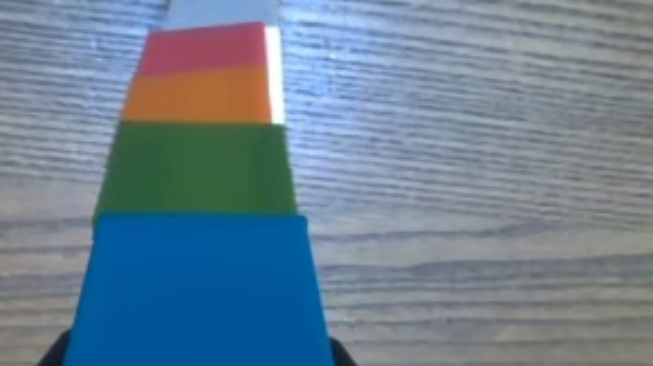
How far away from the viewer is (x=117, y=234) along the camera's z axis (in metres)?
0.083

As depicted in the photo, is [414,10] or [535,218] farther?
[535,218]

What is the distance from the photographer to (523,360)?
25.9cm

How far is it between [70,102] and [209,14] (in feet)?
0.163

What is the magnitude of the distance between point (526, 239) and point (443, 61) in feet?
0.215

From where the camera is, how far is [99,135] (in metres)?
0.197

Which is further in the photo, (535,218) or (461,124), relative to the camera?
(535,218)

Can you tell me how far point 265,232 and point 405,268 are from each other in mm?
152

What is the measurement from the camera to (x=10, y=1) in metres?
0.174

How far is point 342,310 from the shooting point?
241 millimetres

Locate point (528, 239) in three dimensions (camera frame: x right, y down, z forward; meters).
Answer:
(0.058, 0.016, 0.231)

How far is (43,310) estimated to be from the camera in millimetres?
230

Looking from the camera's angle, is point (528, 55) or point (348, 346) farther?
point (348, 346)

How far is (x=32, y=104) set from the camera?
190 millimetres

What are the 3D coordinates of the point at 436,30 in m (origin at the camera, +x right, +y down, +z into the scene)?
(0.027, -0.039, 0.192)

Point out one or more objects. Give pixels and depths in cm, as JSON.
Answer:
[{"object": "blue cube", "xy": [194, 308], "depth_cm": 7.7}]

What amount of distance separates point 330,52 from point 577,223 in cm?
9.3

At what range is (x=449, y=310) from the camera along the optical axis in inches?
9.62
